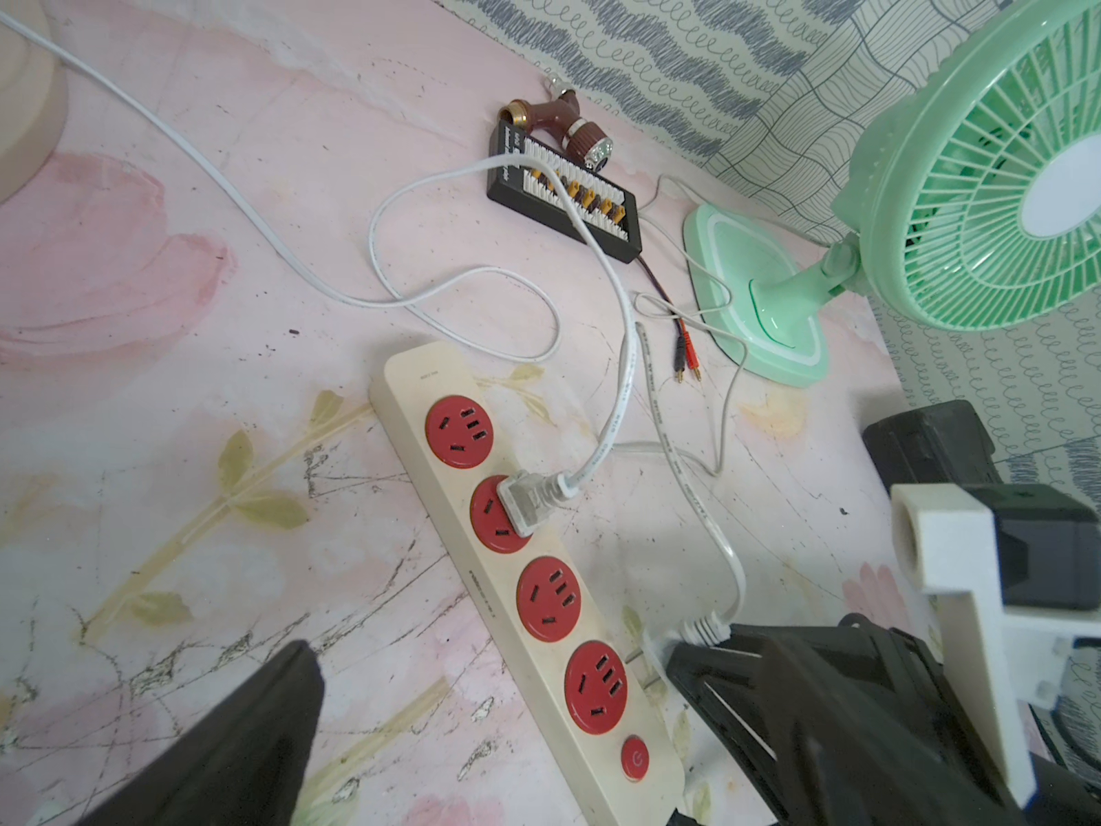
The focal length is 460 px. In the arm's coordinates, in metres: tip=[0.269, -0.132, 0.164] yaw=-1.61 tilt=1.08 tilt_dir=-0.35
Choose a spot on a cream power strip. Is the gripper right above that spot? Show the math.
Cream power strip: at (599, 721)
Where the gripper would land: (376, 679)
Error right in the picture ≈ 0.100 m
Error up in the picture ≈ -0.015 m
Picture right, in the arm's axes = (cos(yaw), sin(yaw)) = (cos(-1.61), sin(-1.61)) = (-0.039, -0.999)
Picture up, in the arm's axes = (-sin(yaw), cos(yaw)) = (0.999, -0.039)
Move = error right × picture right + error up × picture up = 0.100 × (-0.039, -0.999) + (-0.015) × (0.999, -0.039) = (-0.019, -0.099) m
Goal = tip + move = (0.269, -0.132) + (-0.019, -0.099) = (0.250, -0.231) m
Distance to move = √((-0.019)² + (-0.099)²) = 0.101 m
Lined up (within 0.02 m)? 0.101 ≥ 0.02, so no
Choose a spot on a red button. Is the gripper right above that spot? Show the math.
Red button: at (635, 755)
Where the gripper would land: (376, 679)
Error right in the picture ≈ 0.122 m
Error up in the picture ≈ -0.029 m
Picture right, in the arm's axes = (cos(yaw), sin(yaw)) = (cos(-1.61), sin(-1.61)) = (-0.039, -0.999)
Picture up, in the arm's axes = (-sin(yaw), cos(yaw)) = (0.999, -0.039)
Move = error right × picture right + error up × picture up = 0.122 × (-0.039, -0.999) + (-0.029) × (0.999, -0.039) = (-0.034, -0.121) m
Goal = tip + move = (0.269, -0.132) + (-0.034, -0.121) = (0.235, -0.253) m
Distance to move = √((-0.034)² + (-0.121)²) = 0.126 m
Lined up (within 0.02 m)? 0.126 ≥ 0.02, so no
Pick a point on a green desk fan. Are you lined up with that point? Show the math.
Green desk fan: at (1020, 176)
Where the gripper would land: (376, 679)
Error right in the picture ≈ 0.307 m
Error up in the picture ≈ 0.261 m
Picture right, in the arm's axes = (cos(yaw), sin(yaw)) = (cos(-1.61), sin(-1.61)) = (-0.039, -0.999)
Picture up, in the arm's axes = (-sin(yaw), cos(yaw)) = (0.999, -0.039)
Move = error right × picture right + error up × picture up = 0.307 × (-0.039, -0.999) + 0.261 × (0.999, -0.039) = (0.249, -0.317) m
Goal = tip + move = (0.269, -0.132) + (0.249, -0.317) = (0.518, -0.449) m
Distance to move = √(0.249² + (-0.317)²) = 0.403 m
Lined up (within 0.02 m)? 0.403 ≥ 0.02, so no
